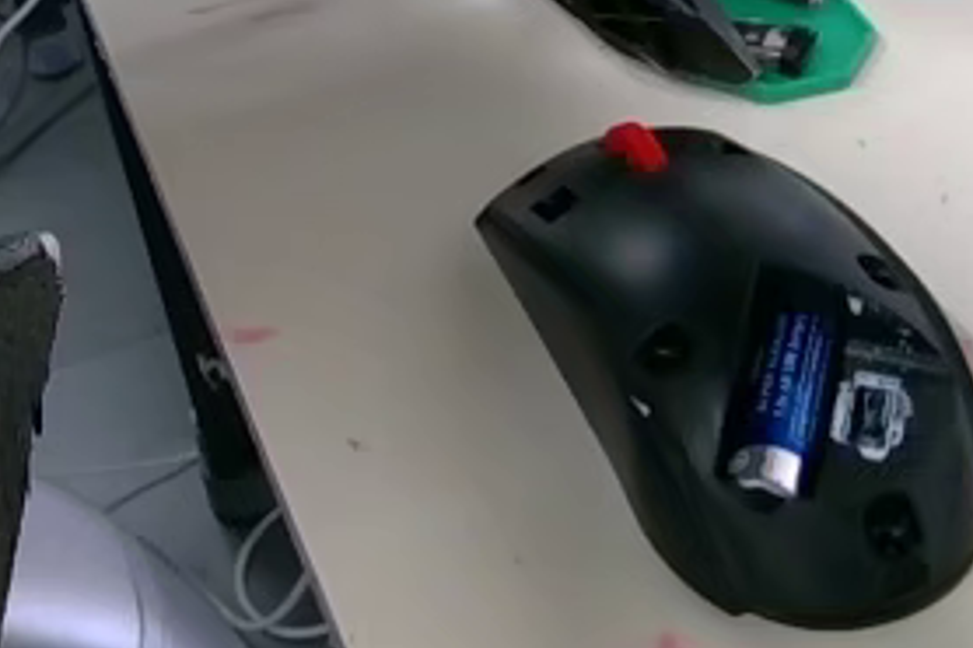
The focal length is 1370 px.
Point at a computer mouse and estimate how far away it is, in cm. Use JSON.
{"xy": [764, 373], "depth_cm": 21.4}
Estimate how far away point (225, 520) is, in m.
1.095
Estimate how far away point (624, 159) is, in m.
0.253
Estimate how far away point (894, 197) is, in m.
0.273
